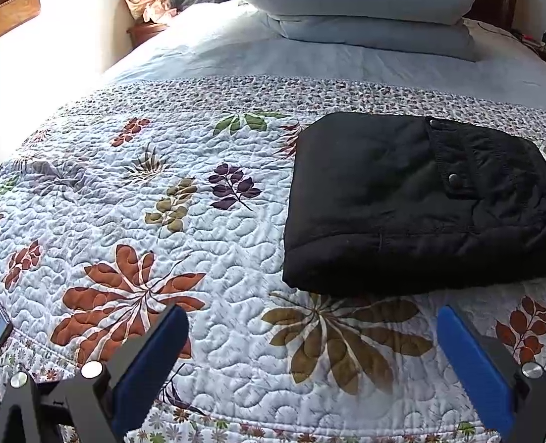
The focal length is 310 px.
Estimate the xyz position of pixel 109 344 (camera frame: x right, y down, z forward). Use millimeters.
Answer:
(-158, 114, 242)

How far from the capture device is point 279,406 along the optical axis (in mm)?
207

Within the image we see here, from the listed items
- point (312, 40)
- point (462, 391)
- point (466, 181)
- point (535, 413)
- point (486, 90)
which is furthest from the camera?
point (312, 40)

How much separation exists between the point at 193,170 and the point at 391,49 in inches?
27.72

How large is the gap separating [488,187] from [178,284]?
13.28 inches

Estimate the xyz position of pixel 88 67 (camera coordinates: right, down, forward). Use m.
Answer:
(-0.991, -0.793, 1.232)

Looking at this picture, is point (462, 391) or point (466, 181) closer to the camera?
point (462, 391)

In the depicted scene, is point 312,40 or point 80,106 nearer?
point 80,106

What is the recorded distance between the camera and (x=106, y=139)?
501 millimetres

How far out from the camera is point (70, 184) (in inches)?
16.42

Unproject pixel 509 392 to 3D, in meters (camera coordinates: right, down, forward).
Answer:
(0.062, 0.047, 0.054)

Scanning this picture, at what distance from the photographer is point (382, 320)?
0.25 meters

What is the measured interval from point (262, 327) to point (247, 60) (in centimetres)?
69.4

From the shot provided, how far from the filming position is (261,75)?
2.102ft

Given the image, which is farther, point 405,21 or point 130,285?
point 405,21

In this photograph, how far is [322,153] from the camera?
1.029 ft

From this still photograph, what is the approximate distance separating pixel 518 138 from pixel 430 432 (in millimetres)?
366

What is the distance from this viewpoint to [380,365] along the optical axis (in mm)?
222

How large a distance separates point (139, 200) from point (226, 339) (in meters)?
0.23

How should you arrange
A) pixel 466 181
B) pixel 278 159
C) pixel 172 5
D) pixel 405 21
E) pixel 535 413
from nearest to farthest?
1. pixel 535 413
2. pixel 466 181
3. pixel 278 159
4. pixel 405 21
5. pixel 172 5

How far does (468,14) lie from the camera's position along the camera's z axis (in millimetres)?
1168

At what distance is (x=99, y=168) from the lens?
436mm

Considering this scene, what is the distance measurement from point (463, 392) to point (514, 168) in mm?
250
